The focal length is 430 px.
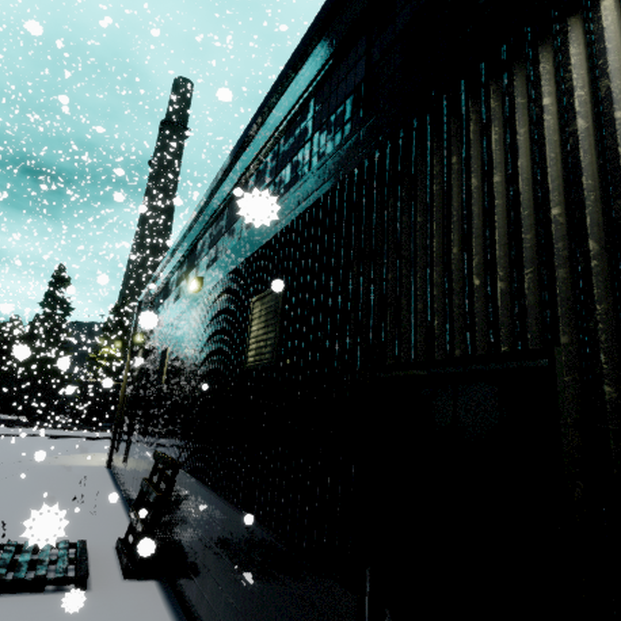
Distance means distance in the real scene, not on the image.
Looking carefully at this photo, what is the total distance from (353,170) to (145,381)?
40.6 feet

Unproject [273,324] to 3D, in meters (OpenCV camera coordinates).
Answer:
(-0.48, 0.16, 5.28)

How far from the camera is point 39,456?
22.8 feet

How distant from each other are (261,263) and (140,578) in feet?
19.0

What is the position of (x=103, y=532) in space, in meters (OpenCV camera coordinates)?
(-4.71, 4.98, 9.69)

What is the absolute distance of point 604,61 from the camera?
7.19ft

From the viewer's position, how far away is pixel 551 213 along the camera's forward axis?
2303mm

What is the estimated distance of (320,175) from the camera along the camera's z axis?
16.1ft

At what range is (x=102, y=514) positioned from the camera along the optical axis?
11.2 metres

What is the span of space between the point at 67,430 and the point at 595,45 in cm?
4561

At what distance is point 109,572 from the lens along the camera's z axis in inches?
293

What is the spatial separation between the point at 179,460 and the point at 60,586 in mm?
2536

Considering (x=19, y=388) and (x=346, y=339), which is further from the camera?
(x=19, y=388)

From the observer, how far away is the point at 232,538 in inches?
206

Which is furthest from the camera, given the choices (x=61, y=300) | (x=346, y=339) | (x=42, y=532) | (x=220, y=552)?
(x=61, y=300)

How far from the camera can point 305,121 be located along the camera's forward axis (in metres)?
6.06

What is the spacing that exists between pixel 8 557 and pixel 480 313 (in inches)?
332

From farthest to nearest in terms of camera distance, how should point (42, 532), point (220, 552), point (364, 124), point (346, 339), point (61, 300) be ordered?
point (61, 300), point (220, 552), point (364, 124), point (346, 339), point (42, 532)

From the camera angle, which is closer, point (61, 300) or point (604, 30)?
point (604, 30)

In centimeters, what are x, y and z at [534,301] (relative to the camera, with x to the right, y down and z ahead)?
(113, -5, 230)

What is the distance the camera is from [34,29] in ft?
12.8

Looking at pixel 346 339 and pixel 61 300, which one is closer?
pixel 346 339

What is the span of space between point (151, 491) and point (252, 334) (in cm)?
445
